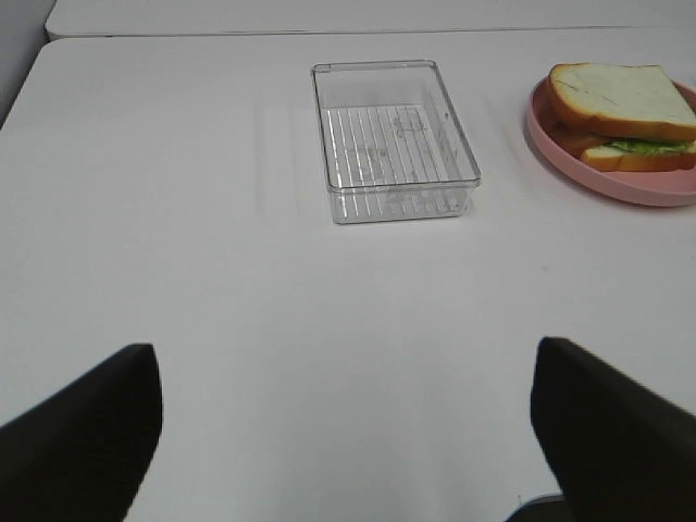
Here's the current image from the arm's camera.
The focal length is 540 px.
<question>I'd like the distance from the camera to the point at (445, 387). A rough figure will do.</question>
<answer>15 in</answer>
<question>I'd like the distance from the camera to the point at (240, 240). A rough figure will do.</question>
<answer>18 in</answer>
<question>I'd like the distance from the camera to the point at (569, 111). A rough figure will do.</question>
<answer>20 in</answer>
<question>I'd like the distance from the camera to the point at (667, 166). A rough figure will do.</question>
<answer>20 in</answer>
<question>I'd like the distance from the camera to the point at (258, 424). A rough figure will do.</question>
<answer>14 in</answer>
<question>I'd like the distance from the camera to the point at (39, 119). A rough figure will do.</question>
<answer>22 in</answer>
